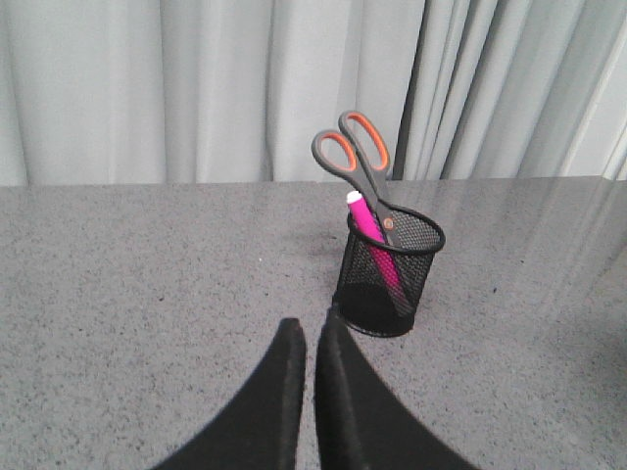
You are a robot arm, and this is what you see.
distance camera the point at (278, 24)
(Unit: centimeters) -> 62.5
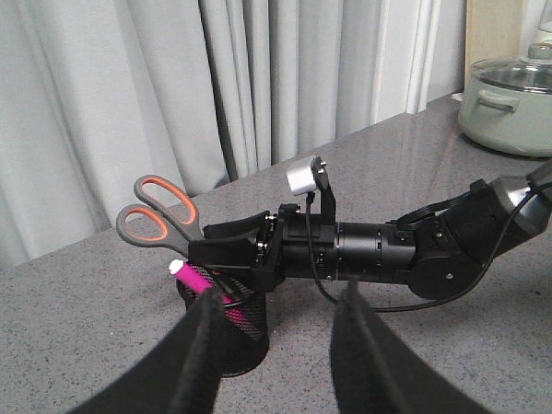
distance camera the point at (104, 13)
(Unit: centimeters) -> 54.4
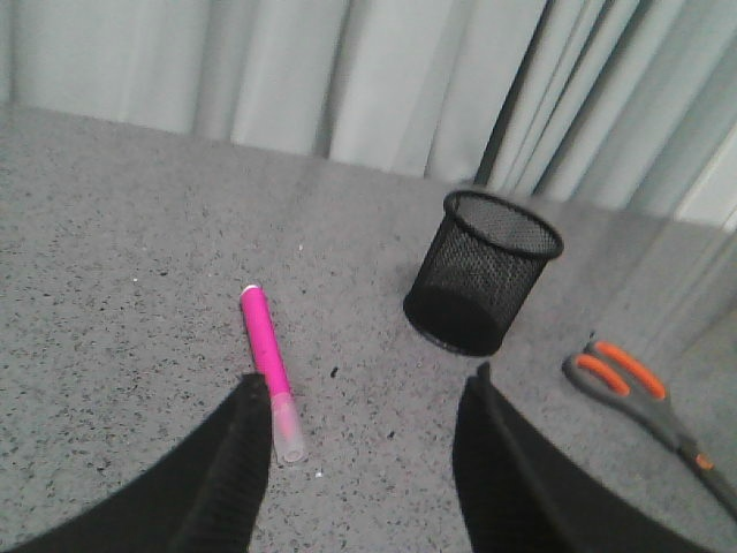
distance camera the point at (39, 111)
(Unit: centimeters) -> 50.6
